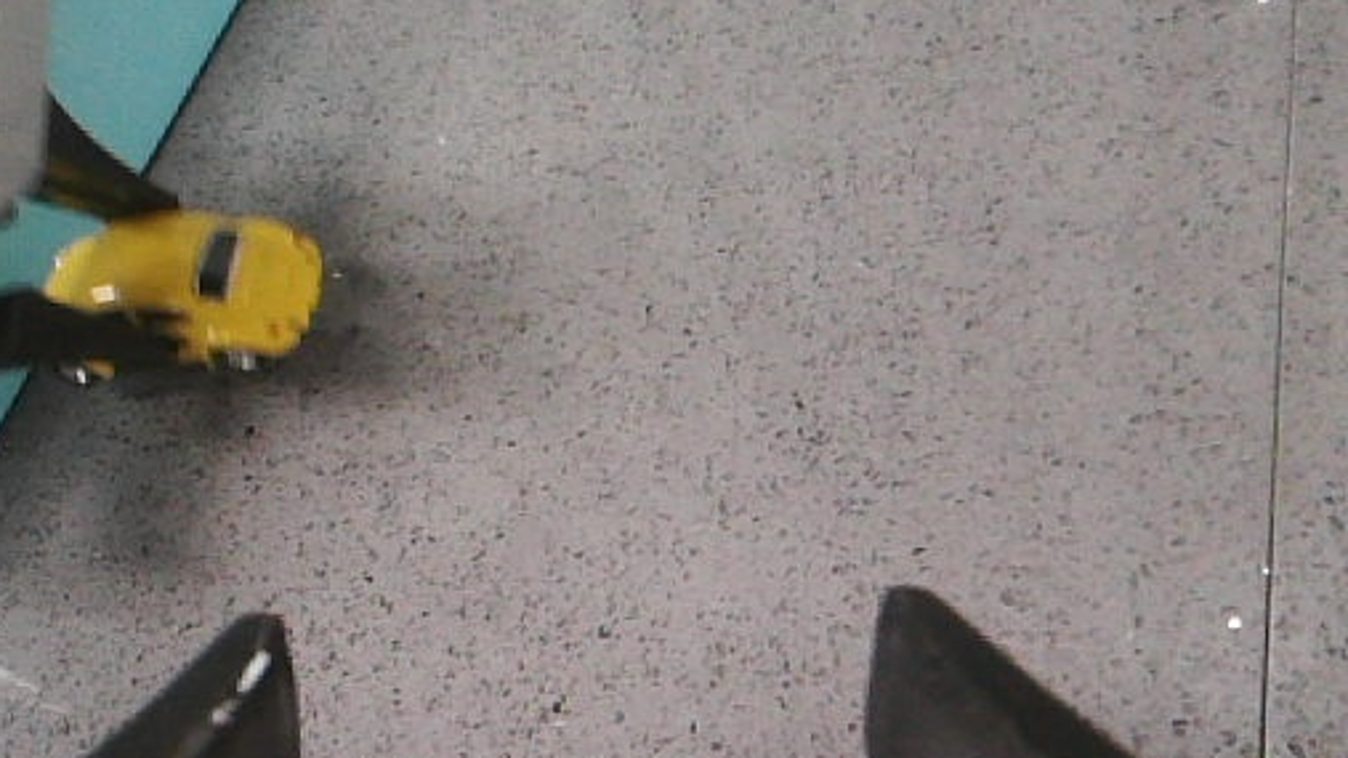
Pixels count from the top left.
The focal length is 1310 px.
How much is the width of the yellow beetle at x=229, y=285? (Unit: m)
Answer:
I'd estimate 0.041 m.
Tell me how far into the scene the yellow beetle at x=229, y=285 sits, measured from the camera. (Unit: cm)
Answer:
It's about 39.6 cm away.
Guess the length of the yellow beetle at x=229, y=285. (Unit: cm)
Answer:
It comes to about 8.2 cm.
